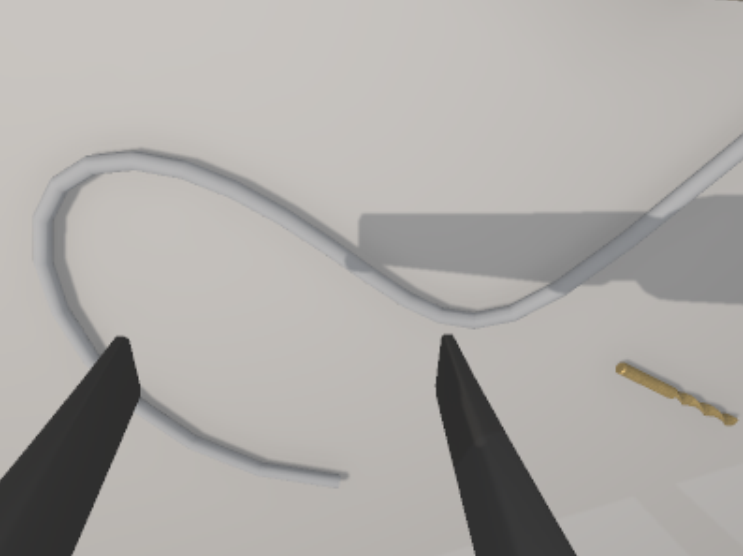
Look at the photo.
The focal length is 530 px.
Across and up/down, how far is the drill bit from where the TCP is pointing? 147mm to the right, then 71mm down.
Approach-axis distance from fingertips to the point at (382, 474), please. 71mm.
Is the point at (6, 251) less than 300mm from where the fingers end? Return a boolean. True
